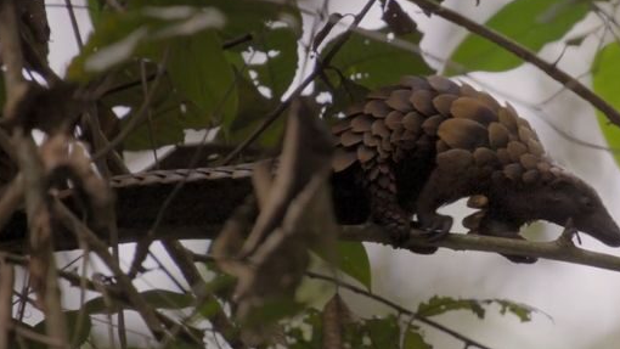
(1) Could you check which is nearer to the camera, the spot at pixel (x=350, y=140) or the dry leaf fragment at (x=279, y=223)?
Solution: The dry leaf fragment at (x=279, y=223), I think.
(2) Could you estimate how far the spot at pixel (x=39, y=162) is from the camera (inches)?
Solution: It's about 57.6 in away.
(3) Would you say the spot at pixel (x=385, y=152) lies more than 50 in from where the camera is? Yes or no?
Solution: yes
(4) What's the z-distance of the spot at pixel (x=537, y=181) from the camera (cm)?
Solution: Approximately 212.7 cm.
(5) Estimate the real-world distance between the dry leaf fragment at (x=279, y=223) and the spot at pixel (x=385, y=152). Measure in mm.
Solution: Somewhere around 563 mm.
